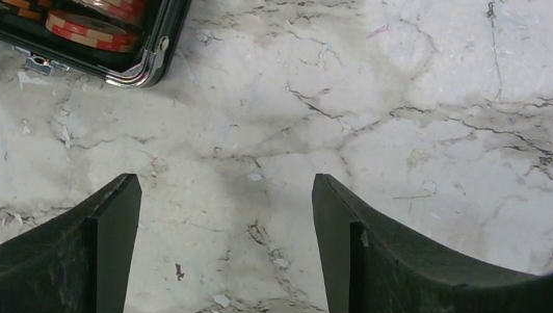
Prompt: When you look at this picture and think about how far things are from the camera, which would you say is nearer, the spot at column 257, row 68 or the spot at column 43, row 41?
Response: The spot at column 43, row 41.

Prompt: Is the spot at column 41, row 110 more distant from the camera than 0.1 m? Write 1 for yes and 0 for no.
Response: 1

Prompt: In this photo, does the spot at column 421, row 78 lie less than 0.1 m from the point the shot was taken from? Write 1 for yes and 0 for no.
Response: 0

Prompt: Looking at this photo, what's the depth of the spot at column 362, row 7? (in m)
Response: 0.210 m.

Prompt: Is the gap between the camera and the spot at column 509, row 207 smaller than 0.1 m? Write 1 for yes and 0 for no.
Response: 0

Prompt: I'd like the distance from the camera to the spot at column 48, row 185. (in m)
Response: 0.236 m.

